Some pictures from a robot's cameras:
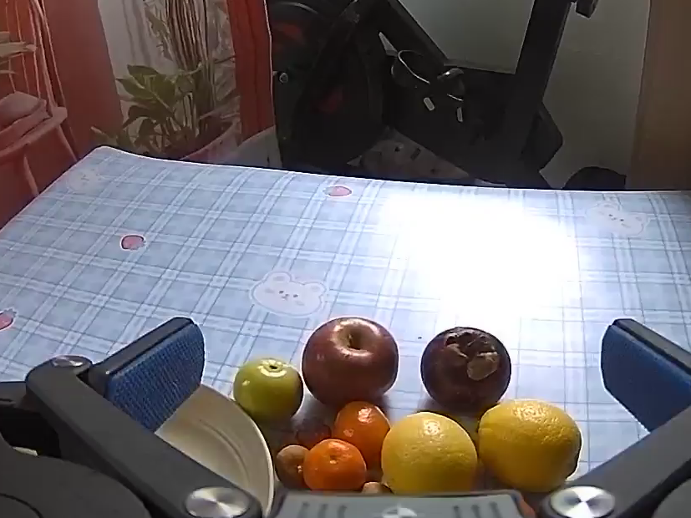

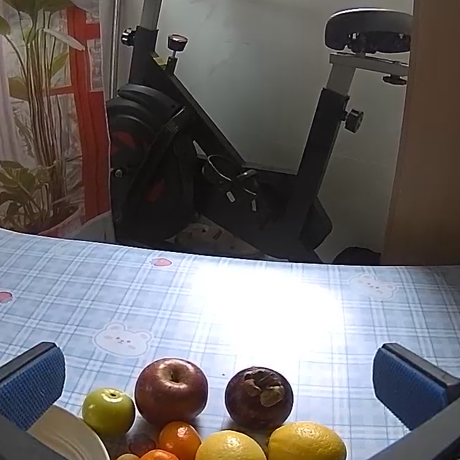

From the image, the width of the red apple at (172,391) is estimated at 6 cm.
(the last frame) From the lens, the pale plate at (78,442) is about 36 cm away.
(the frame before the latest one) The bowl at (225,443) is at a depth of 35 cm.
